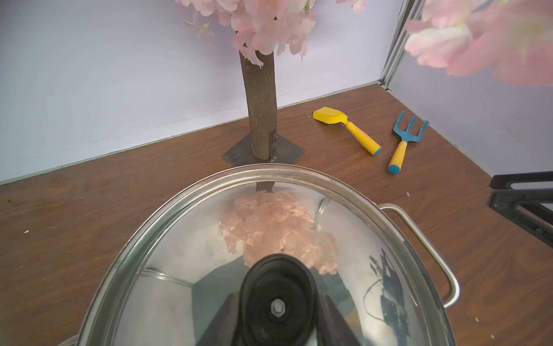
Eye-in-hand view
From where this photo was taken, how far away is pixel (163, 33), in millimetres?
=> 374 millimetres.
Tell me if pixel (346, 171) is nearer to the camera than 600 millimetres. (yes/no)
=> Yes.
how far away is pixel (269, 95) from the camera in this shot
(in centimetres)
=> 32.4 centimetres.
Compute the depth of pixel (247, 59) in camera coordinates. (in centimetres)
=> 27.7 centimetres.
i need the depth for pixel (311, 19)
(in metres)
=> 0.217 metres.
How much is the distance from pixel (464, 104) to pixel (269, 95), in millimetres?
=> 540 millimetres.
